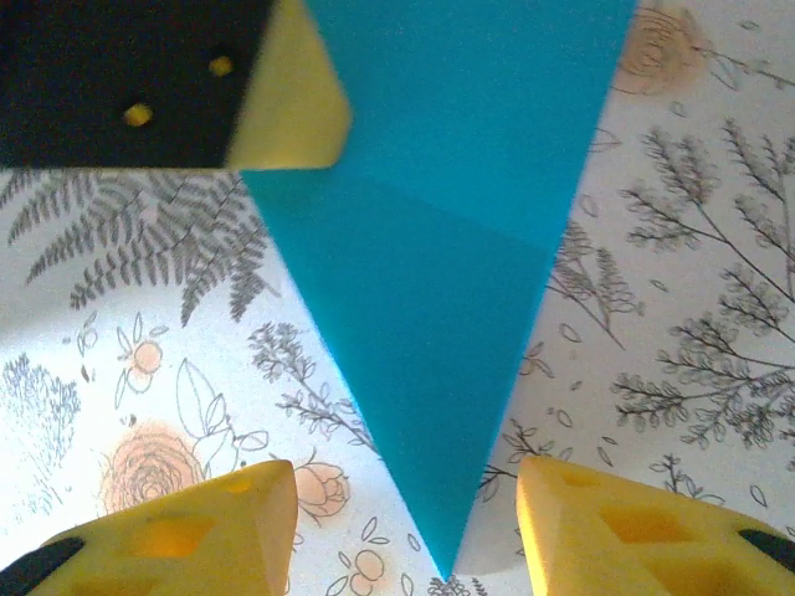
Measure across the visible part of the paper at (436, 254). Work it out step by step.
Actual span ≈ 8.5 cm
Edges: (251, 194), (544, 290)
Span in pixels = √((544 - 251)² + (290 - 194)²) = 308 px
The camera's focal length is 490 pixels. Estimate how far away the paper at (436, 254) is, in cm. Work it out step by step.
Distance = focal length · actual span / span in pixels = 490 · 8.5 / 308 = 13.5 cm
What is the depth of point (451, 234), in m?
0.133
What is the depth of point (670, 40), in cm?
13.9
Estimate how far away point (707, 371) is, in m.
0.128
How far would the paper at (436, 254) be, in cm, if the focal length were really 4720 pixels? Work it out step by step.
Distance = focal length · actual span / span in pixels = 4720 · 8.5 / 308 = 130.3 cm
